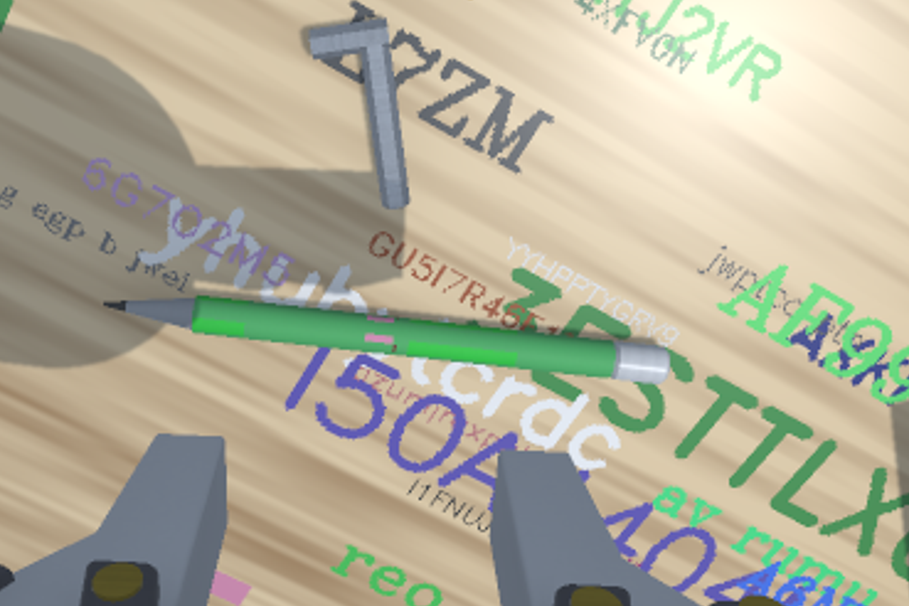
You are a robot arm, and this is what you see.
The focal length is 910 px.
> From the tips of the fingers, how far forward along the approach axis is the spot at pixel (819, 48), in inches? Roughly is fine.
3 in.
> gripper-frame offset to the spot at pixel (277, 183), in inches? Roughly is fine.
1 in to the left, 1 in up, 3 in forward.
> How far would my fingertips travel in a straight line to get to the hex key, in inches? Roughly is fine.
3 in.
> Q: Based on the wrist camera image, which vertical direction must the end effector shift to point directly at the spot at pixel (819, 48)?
Up.
